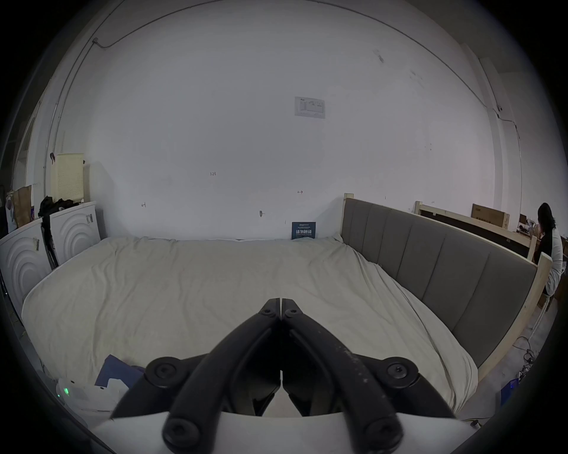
Q1. I'd like the distance from the camera to the spot at x=200, y=211.
A1. Around 44.1 inches.

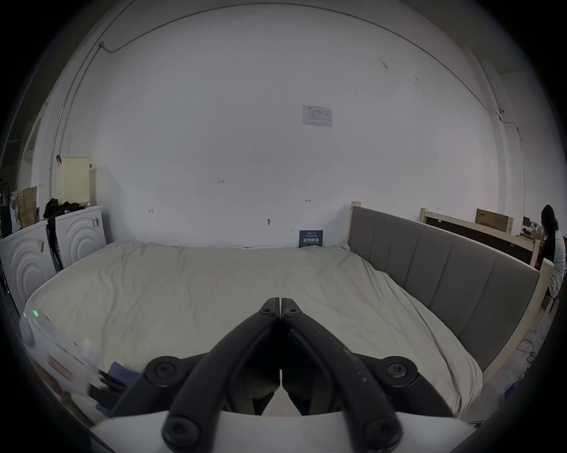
Q2. I'd like the distance from the camera to the spot at x=275, y=245.
A2. Around 48.2 inches.

